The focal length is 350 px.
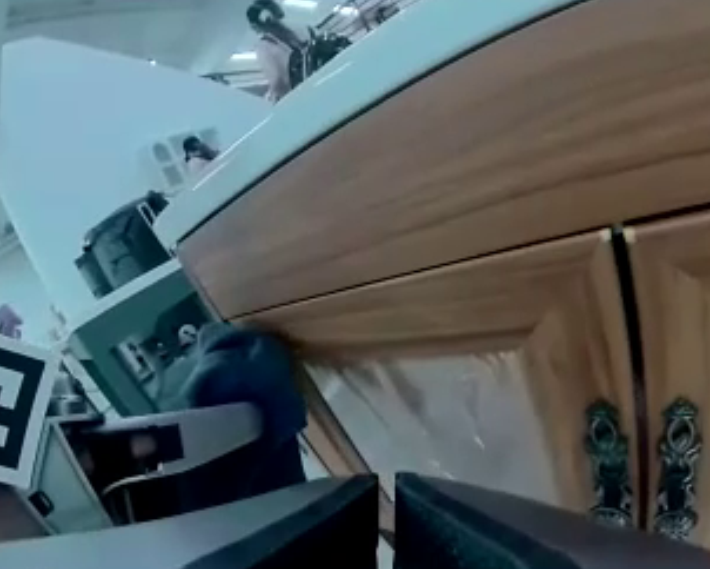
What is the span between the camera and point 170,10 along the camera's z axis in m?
3.931

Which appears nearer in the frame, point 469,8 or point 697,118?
point 697,118

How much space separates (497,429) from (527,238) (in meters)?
0.124

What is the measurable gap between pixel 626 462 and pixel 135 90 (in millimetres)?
4557

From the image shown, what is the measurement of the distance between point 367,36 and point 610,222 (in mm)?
111

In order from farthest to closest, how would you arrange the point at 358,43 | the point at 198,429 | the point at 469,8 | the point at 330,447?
the point at 330,447
the point at 198,429
the point at 358,43
the point at 469,8

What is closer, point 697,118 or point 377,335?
point 697,118

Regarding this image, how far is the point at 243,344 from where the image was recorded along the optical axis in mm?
243

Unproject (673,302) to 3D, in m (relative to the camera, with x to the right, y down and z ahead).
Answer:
(0.113, 0.005, 0.099)

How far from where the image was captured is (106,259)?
7.209ft

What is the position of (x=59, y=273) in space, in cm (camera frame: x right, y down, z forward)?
(-233.4, -10.8, 241.8)

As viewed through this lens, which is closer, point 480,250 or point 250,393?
point 480,250

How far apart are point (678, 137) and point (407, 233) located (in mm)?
106

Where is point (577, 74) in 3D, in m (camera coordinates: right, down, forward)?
(0.066, -0.066, 0.089)

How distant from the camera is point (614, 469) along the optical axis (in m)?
0.141

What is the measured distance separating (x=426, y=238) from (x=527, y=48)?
8.1 centimetres

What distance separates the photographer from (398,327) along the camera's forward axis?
182 millimetres

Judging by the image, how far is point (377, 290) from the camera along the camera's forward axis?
7.00 inches

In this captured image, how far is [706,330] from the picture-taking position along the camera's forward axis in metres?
0.095

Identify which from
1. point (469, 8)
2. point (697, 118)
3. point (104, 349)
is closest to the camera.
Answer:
point (697, 118)

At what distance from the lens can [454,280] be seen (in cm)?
15.0

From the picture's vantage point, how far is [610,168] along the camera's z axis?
0.314 ft

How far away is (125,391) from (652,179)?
40.79 inches
